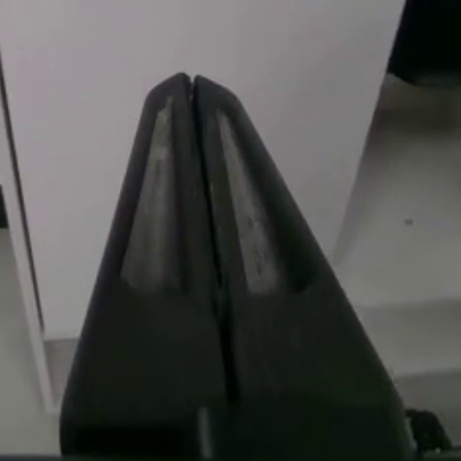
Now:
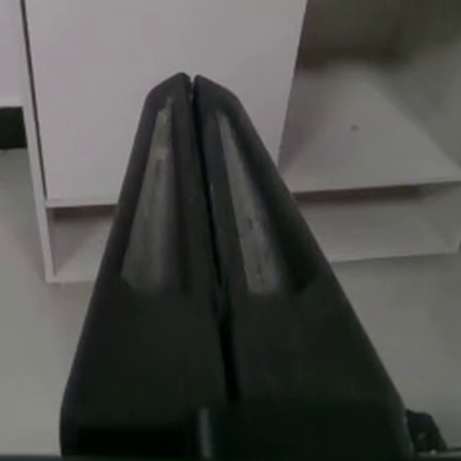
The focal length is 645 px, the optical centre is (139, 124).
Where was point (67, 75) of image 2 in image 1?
[71, 199]
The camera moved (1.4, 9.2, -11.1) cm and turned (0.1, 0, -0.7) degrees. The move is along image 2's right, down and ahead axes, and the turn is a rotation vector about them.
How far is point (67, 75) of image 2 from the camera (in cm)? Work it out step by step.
Match in image 1: (71, 199)
Lens distortion: small
With the camera's turn undone = (71, 199) rotated by (-0.1, 0, 0.7) degrees = (70, 199)
Parallax in y = 199 - 75 = 124 px
Pixels from centre = 199 - 124 = 75 px
Depth = (focal length * move down - pixels from centre * move ahead) / parallax = (645 * 9.2 - 75 * (-11.1)) / 124 = (5934 - (-832.5)) / 124 = 6766.5 / 124 = 54.6 cm
